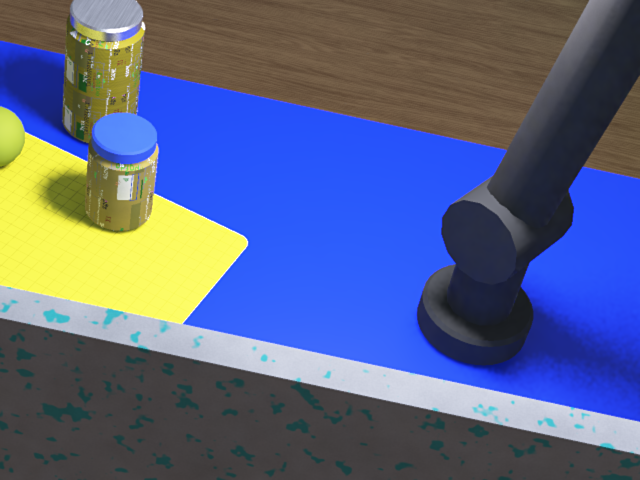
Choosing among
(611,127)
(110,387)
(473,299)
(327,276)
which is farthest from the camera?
(611,127)

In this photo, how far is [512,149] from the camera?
1.172m

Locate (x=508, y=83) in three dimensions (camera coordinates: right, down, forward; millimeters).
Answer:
(435, -361, 3138)

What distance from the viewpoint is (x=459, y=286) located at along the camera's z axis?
1.285m

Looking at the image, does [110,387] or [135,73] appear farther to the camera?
[135,73]

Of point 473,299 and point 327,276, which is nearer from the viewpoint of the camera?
point 473,299

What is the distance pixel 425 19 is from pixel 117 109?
1957 millimetres

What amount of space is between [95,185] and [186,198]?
0.393 feet

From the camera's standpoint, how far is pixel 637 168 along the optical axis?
2989 mm

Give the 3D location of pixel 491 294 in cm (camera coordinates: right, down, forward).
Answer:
(16.0, 5.1, 126.8)

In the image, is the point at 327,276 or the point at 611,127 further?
the point at 611,127

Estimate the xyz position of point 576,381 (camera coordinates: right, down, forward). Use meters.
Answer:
(0.248, 0.137, 1.314)

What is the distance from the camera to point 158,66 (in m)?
2.970

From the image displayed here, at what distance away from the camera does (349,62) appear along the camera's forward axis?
3096 mm

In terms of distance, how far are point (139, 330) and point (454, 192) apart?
0.882 m

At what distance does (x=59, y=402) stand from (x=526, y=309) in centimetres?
73.4

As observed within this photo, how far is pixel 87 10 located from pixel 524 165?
18.99 inches

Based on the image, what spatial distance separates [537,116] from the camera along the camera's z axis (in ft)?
3.706

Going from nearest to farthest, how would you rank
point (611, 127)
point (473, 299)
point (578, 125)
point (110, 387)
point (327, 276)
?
1. point (110, 387)
2. point (578, 125)
3. point (473, 299)
4. point (327, 276)
5. point (611, 127)

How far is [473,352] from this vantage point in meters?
1.291

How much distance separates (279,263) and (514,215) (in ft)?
0.897

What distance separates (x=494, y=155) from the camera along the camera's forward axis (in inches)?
60.74

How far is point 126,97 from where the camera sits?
140.8cm
